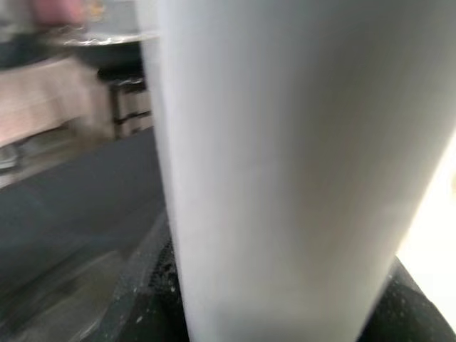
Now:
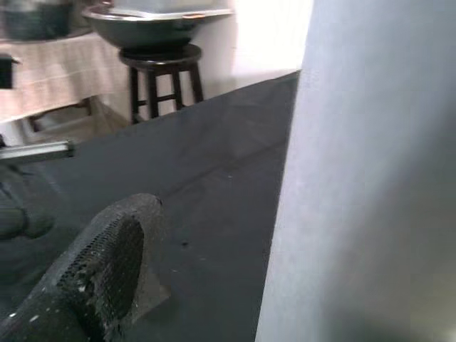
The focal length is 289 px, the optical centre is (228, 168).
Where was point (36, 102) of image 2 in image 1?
[18, 129]
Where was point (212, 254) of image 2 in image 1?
hidden
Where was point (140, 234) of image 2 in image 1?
on the gripper
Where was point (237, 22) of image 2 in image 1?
hidden
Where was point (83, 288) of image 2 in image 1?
on the gripper
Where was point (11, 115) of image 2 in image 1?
out of view
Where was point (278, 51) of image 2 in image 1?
hidden
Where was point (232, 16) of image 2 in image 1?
hidden
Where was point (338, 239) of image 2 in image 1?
moved
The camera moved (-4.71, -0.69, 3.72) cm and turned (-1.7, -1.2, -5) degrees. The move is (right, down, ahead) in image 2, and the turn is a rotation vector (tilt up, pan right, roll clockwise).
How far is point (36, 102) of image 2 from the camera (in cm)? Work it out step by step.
Same point in image 1: (18, 129)
Lens distortion: small
Corrected for the turn = (18, 129) rotated by (1.7, 1.2, 5) degrees = (31, 103)
Disparity in x = 31 - 36 = -5 px, too small to triangulate
Estimated depth ≈ 88.3 cm
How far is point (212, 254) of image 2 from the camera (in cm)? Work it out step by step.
Same point in image 1: hidden, so can't triangulate
Estimated depth ≈ 24.4 cm
